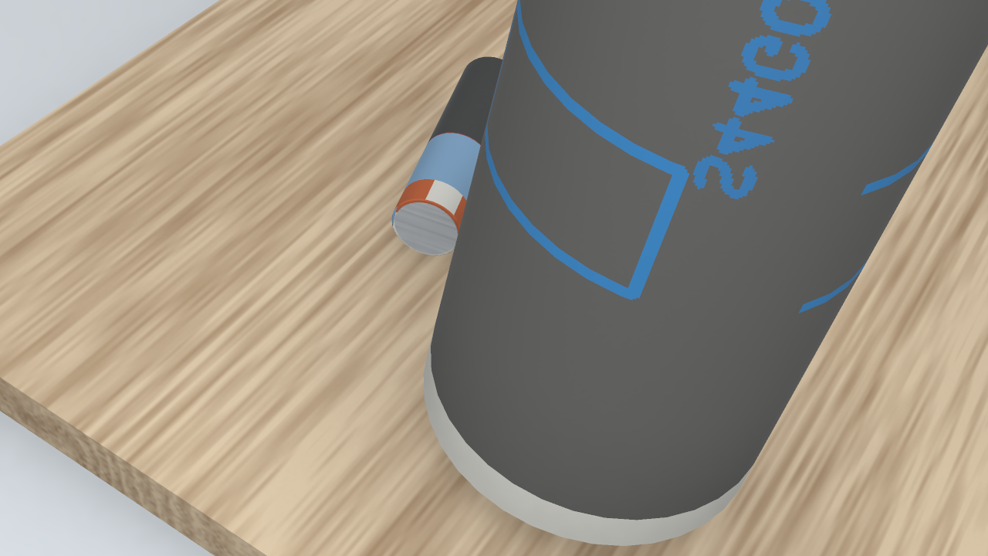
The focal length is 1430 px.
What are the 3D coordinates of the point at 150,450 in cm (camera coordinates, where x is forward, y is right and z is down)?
(23.9, -5.8, 2.9)

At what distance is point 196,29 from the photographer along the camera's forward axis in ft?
1.036

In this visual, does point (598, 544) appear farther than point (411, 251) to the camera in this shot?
No

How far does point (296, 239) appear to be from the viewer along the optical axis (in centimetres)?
27.8

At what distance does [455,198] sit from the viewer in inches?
10.85

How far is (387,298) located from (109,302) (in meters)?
0.051

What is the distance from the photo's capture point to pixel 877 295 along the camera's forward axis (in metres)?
0.301

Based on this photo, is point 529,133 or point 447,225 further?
point 447,225

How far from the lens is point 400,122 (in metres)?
0.308

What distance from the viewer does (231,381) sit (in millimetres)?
252

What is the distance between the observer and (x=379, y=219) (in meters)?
0.287

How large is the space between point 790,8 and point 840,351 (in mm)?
141

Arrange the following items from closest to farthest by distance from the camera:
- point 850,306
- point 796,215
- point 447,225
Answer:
point 796,215, point 447,225, point 850,306

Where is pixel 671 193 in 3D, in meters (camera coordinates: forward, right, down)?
(0.181, 0.023, -0.011)

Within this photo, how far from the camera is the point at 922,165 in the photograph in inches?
13.17

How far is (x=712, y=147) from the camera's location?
0.174 metres

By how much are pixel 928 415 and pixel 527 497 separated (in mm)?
93

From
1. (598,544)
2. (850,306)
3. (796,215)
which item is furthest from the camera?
(850,306)

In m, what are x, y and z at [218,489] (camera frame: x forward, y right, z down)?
(0.236, -0.046, 0.035)

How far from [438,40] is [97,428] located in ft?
0.436

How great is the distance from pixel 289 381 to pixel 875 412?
0.372ft

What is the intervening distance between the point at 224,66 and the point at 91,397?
9.4cm
